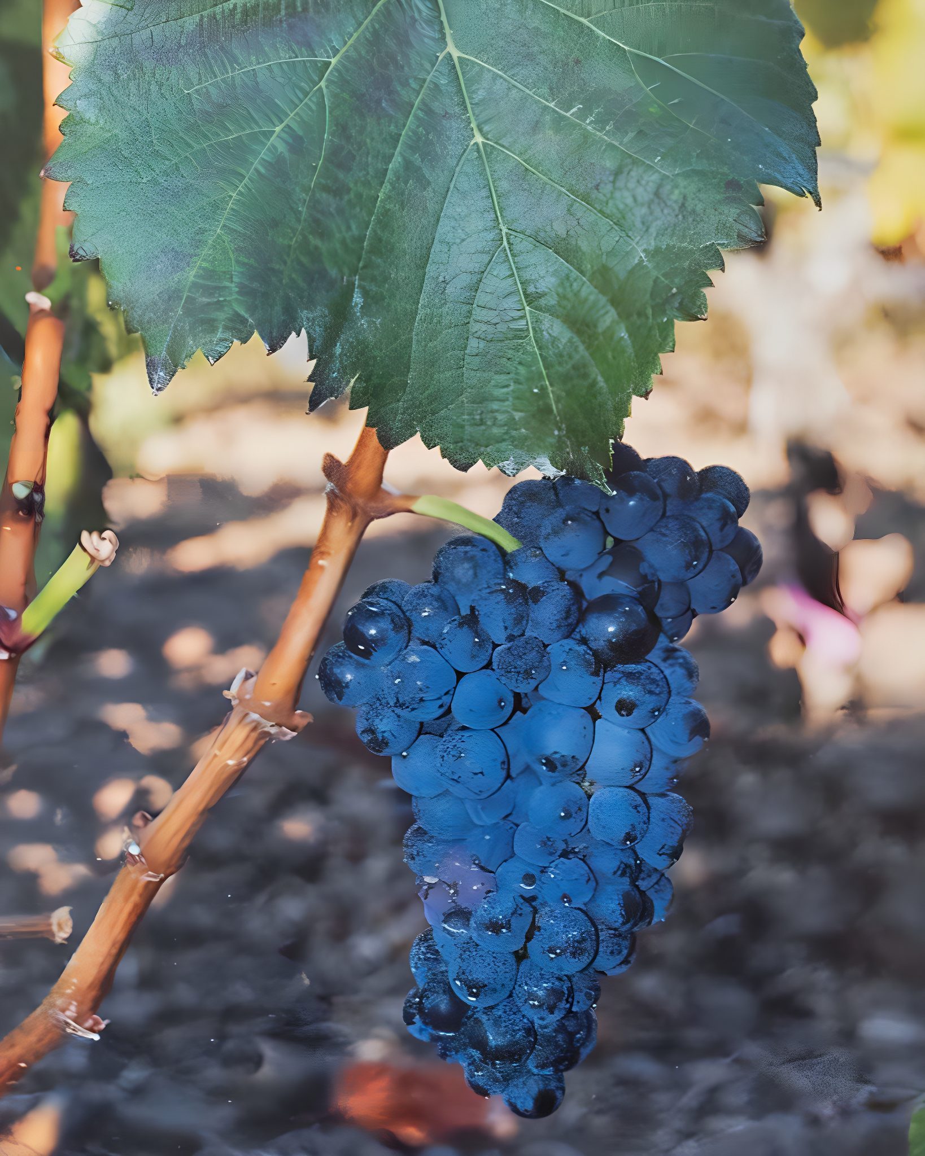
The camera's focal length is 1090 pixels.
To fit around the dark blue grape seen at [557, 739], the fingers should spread 0.6 inches.
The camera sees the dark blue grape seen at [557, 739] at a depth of 8.3 inches.
